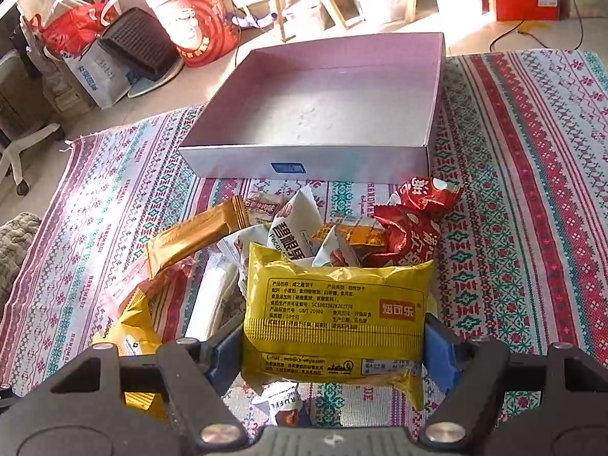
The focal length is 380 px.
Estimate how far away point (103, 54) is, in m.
1.220
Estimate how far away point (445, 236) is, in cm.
28.3
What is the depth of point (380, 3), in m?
1.082
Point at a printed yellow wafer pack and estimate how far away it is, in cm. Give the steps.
Position in the image: (335, 311)
Edges: (245, 319), (423, 335)
Apparent size = sqrt((423 - 245)^2 + (335 - 319)^2) = 179 px
Actual size: about 5.9 cm
Distance from the camera = focal length * actual size / apparent size = 380 * 5.9 / 179 = 12.5 cm
